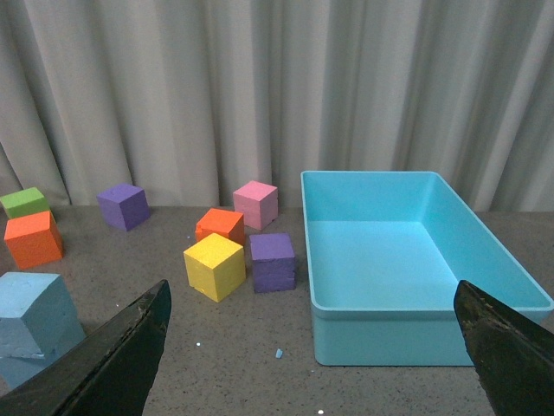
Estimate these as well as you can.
Q: Would you say point (136, 244) or point (241, 263) is farther from the camera?
A: point (136, 244)
Q: I'm trying to tell which is farther from the camera, point (538, 33) or point (9, 188).
A: point (9, 188)
Q: Find the distance between point (336, 167) and the camera.
A: 707 millimetres
Q: For this image, determine the depth of point (453, 60).
A: 599 millimetres
Q: What depth does the camera see point (287, 38) at?
A: 590 millimetres
